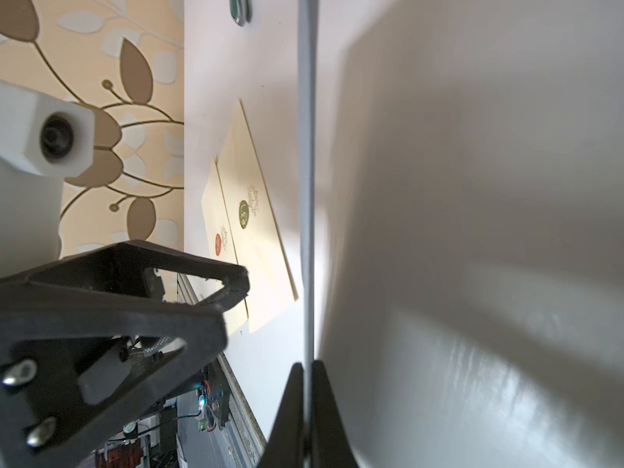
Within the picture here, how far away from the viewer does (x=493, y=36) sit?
91 millimetres

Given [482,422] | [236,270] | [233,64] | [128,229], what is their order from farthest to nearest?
1. [128,229]
2. [233,64]
3. [236,270]
4. [482,422]

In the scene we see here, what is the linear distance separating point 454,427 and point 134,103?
0.709 meters

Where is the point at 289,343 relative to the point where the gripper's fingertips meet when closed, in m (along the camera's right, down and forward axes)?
(-0.017, 0.036, 0.125)

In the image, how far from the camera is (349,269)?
0.156 metres

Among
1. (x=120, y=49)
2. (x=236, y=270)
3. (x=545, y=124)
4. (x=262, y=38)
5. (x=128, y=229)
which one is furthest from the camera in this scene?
(x=128, y=229)

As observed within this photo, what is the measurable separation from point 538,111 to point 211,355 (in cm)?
14.4

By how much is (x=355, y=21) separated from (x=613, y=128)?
0.389 ft

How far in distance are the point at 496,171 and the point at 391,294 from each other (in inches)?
2.66

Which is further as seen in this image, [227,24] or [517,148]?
[227,24]

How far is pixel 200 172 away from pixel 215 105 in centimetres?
12.4

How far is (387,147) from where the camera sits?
0.128 m

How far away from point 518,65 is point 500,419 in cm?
11.5

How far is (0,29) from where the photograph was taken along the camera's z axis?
420mm

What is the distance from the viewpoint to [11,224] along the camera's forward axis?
0.401 feet

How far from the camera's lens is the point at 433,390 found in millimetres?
119

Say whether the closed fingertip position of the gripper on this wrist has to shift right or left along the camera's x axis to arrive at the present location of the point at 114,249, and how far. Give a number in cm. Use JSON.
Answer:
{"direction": "left", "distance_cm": 12.9}

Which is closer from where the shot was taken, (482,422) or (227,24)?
(482,422)

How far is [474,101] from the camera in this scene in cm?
9.7

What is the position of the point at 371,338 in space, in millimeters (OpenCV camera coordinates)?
(33, 53, 146)

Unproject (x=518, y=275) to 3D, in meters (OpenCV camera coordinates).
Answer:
(0.070, 0.013, 0.091)

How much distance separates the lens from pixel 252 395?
0.299m

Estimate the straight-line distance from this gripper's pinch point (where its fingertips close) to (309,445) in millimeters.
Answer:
25

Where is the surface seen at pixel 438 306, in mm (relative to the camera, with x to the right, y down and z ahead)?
(54, 29, 115)

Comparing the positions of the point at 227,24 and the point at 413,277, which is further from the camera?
the point at 227,24

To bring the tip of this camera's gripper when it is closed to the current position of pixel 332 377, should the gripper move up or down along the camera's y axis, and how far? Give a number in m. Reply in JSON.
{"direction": "down", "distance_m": 0.040}

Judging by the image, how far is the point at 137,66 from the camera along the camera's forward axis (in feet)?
1.761
